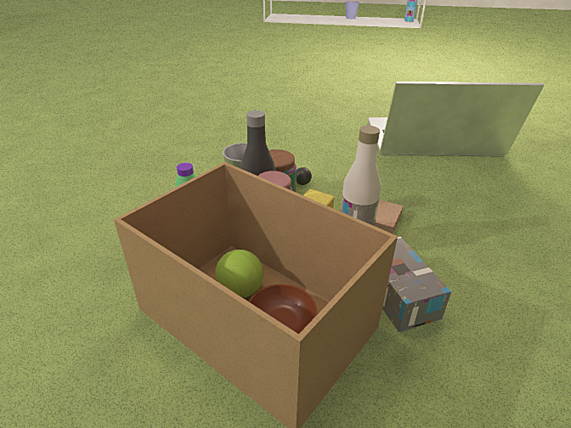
<question>Say how far the surface at (228, 278) is from the bowl at (286, 305).</question>
<answer>9.9 cm</answer>
<question>Distance from camera: which is greater, the laptop at (455, 118) or the bowl at (286, 305)?</question>
<answer>The laptop</answer>
<question>What's the range from the camera to the ball at (303, 176)?</question>
<answer>90.2 cm</answer>
<question>Quick one: depth of the bottle at (363, 179)?</question>
<answer>64.3 cm</answer>
